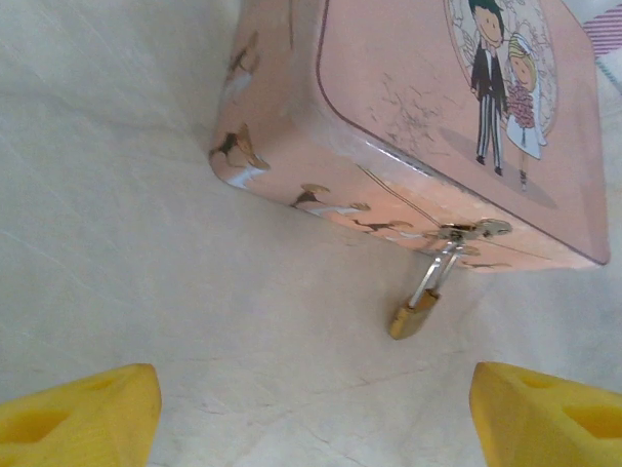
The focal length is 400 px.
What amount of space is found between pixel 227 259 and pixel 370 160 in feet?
0.279

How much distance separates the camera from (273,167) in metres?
0.169

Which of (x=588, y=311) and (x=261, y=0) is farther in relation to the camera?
(x=588, y=311)

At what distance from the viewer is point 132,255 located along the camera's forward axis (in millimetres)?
166

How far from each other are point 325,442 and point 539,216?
0.162 m

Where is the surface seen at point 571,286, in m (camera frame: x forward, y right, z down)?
(0.419, 0.274, 0.056)

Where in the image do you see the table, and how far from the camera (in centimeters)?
[142, 191], 17.2 centimeters

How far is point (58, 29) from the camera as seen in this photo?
160mm

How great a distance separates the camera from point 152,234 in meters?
0.172

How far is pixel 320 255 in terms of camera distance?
22.5 centimetres

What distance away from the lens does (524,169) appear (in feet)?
0.666

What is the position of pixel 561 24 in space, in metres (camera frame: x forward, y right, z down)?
(0.261, 0.164, -0.137)

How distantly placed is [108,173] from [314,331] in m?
0.125

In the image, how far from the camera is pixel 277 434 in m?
0.194

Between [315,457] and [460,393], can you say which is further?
[460,393]

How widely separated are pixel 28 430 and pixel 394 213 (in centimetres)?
16.6

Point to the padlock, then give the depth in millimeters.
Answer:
[412,316], 231 millimeters

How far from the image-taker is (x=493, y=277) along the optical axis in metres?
0.330
